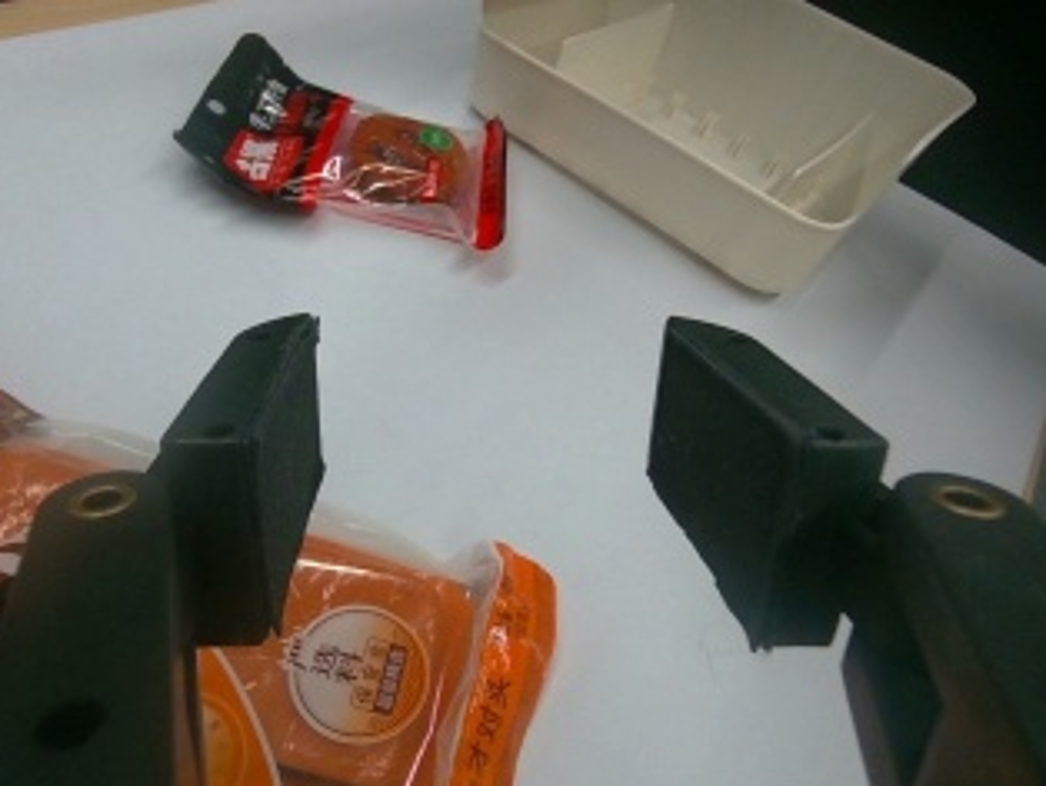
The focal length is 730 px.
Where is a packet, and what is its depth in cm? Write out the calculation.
Position in the image: (304, 144)
Edges: (206, 97), (503, 205)
Size in pixels = √((503 − 206)² + (205 − 97)²) = 316 px
True size ≈ 15.0 cm
Depth = focal length × true size ÷ size in pixels = 730 × 15.0 ÷ 316 = 34.7 cm
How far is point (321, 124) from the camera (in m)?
0.36
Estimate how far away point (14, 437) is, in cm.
21.3
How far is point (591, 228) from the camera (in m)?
0.38
